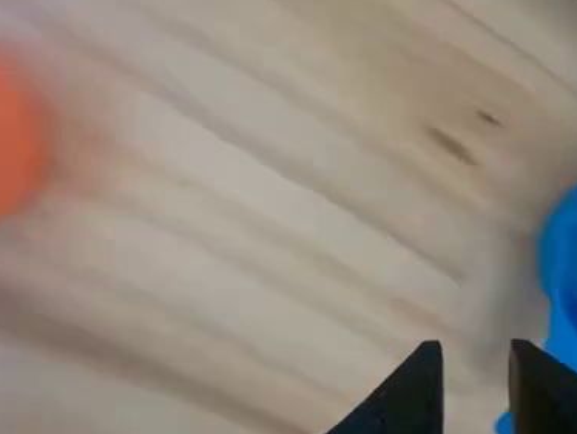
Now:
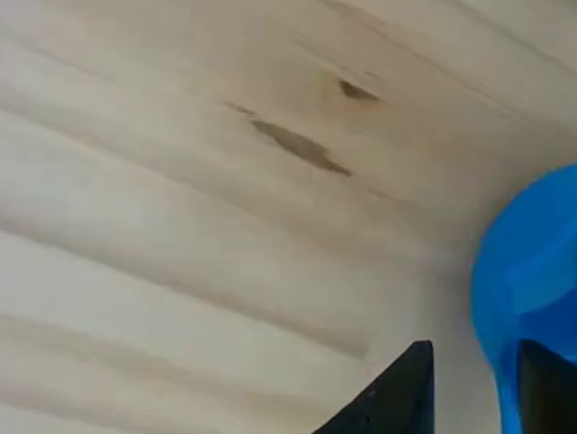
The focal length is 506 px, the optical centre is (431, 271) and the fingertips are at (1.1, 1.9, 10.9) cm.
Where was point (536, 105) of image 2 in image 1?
out of view
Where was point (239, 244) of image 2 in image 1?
[405, 198]
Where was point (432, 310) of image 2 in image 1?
[514, 260]
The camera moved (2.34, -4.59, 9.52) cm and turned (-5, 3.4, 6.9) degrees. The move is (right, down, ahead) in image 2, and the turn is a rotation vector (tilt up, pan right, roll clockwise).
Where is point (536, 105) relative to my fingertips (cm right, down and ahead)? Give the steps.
In image 1: out of view, so can't triangulate
Depth by eye ≈ 14.8 cm
Right of the camera = (x - centre x) × depth / focal length = (536 - 431) × 14.8 / 506 = 3.1 cm
Down from the camera = (y - centre y) × depth / focal length = (105 - 271) × 14.8 / 506 = -4.9 cm
From the fingertips = (right, down, depth) - fingertips = (3.1, -4.9, 14.8) - (1.1, 1.9, 10.9) = (2.0, -6.8, 3.9) cm
Between the fingers? no
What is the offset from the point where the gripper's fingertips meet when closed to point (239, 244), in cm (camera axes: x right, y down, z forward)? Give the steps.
In image 1: (405, 198)
Lens distortion: small
Without the rotation = (405, 198) rotated by (5, -3.4, -6.9) degrees = (363, 157)
Parallax in x = 363 - 239 = 124 px
Pixels from centre = 363 - 431 = -68 px
Depth = (focal length × move right - pixels from centre × move ahead) / parallax = (506 × 2.34 - (-68) × 9.52) / 124 = (1184.04 - (-647.36)) / 124 = 1831.4 / 124 = 14.8 cm
Right of the camera = (x - centre x) × depth / focal length = (239 - 431) × 14.8 / 506 = -5.6 cm
Down from the camera = (y - centre y) × depth / focal length = (244 - 271) × 14.8 / 506 = -0.8 cm
From the fingertips = (right, down, depth) - fingertips = (-5.6, -0.8, 14.8) - (1.1, 1.9, 10.9) = (-6.7, -2.7, 3.9) cm
Between the fingers? no
